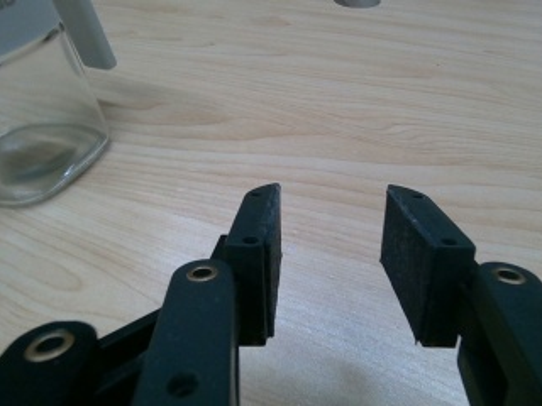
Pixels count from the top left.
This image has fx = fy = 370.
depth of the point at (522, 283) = 6.3 cm
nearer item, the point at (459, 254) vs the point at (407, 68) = the point at (459, 254)
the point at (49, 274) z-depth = 16.4 cm
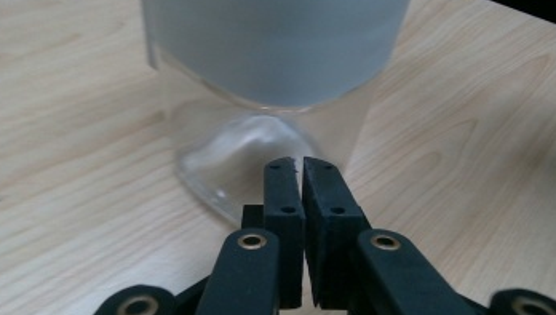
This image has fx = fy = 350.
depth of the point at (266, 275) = 6.2 cm
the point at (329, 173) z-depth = 10.4 cm
